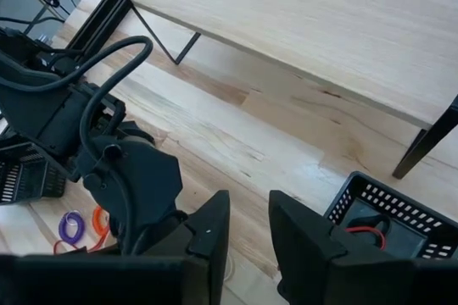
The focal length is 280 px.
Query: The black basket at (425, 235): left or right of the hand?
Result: right
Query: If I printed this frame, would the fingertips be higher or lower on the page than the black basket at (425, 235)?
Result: higher
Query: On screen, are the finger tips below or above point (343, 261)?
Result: above
